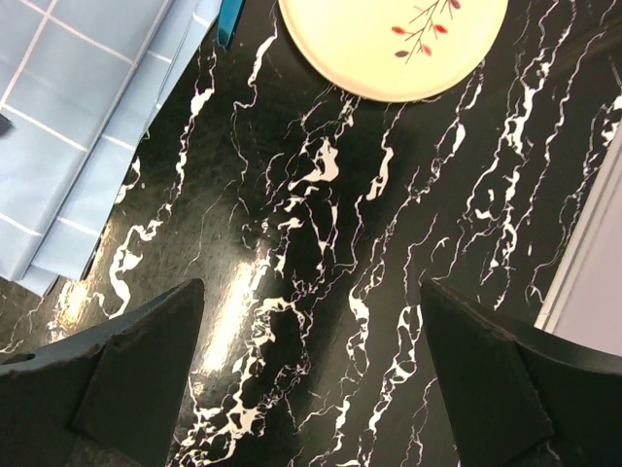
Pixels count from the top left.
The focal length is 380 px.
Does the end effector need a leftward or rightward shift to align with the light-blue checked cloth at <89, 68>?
Left, that's it.
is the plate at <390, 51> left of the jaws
Nope.
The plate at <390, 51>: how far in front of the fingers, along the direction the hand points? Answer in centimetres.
26.7 centimetres.
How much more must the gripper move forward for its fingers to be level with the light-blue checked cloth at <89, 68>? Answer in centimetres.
Estimated 24.0 centimetres.
